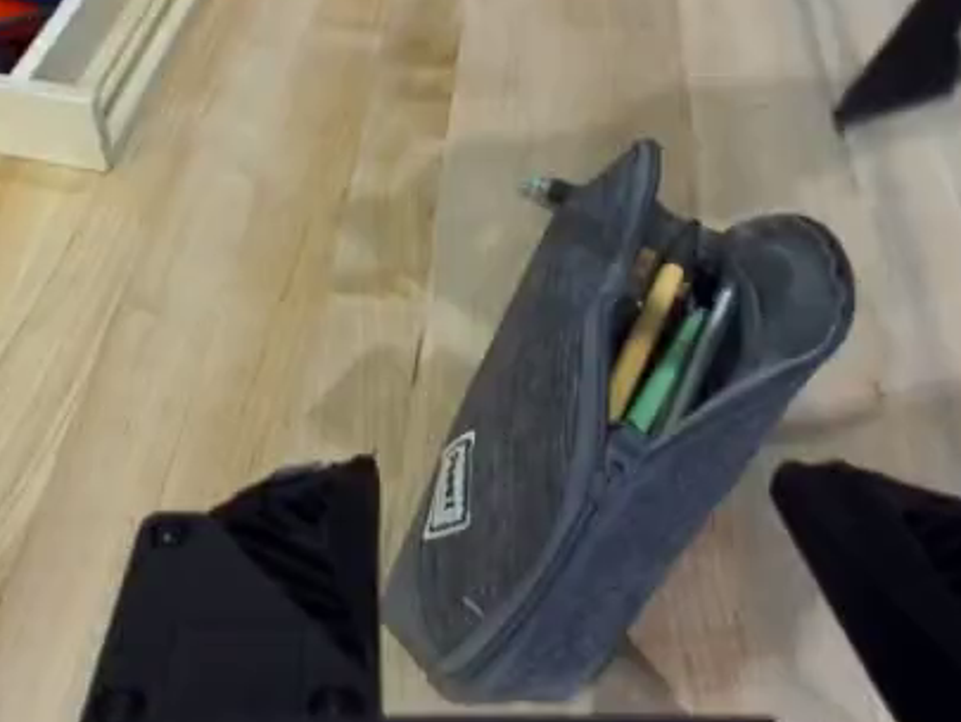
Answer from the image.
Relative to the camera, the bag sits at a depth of 9.9 inches.
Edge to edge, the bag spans 3.7 inches.
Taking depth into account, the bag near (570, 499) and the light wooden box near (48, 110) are 12.3 inches apart.
